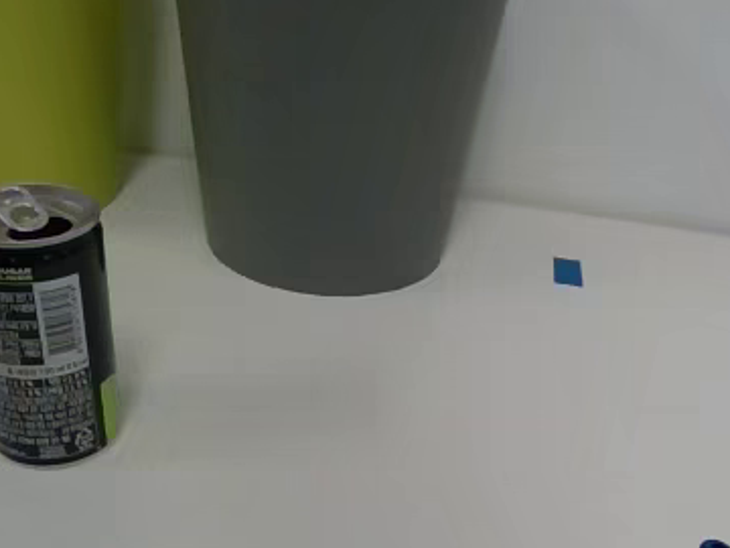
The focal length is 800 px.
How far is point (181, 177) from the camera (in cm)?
59.1
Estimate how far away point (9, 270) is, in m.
0.272
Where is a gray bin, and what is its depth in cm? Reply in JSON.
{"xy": [339, 57], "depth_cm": 38.5}
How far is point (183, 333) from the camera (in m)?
0.418
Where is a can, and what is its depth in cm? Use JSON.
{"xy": [35, 323], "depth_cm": 28.5}
